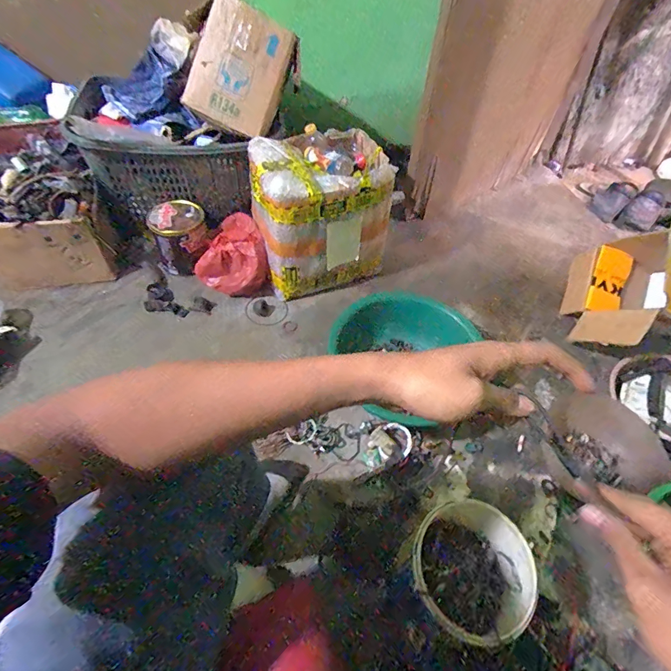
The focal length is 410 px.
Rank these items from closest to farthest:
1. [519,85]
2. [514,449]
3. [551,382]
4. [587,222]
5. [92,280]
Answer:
1. [514,449]
2. [551,382]
3. [92,280]
4. [519,85]
5. [587,222]

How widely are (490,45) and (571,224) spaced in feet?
2.24

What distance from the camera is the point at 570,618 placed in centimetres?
70.0

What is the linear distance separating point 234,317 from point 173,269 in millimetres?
232

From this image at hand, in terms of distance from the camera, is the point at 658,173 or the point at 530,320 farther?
the point at 658,173

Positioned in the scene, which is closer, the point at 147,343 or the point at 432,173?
the point at 147,343

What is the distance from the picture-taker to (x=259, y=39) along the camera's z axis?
36.19 inches

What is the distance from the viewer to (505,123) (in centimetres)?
135.8

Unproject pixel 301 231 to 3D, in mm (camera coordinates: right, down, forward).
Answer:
(-80, -248, 960)

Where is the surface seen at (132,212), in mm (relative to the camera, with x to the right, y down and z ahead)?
(-559, -340, 1135)

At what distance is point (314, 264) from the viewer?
1053 millimetres

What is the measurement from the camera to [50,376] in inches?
40.57

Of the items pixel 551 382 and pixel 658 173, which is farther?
pixel 658 173

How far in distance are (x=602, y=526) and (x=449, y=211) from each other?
132.2cm

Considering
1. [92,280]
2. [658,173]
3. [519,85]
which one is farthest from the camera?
[658,173]

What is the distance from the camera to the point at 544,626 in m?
0.70

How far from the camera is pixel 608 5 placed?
1.24 m

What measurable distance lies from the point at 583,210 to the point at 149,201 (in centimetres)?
149.4

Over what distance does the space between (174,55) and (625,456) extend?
151.0 centimetres

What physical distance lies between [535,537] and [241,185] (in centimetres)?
111.0

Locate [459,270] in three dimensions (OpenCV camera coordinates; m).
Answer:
(0.387, -0.205, 1.249)

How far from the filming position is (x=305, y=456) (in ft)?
2.83

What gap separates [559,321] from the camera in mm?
1143
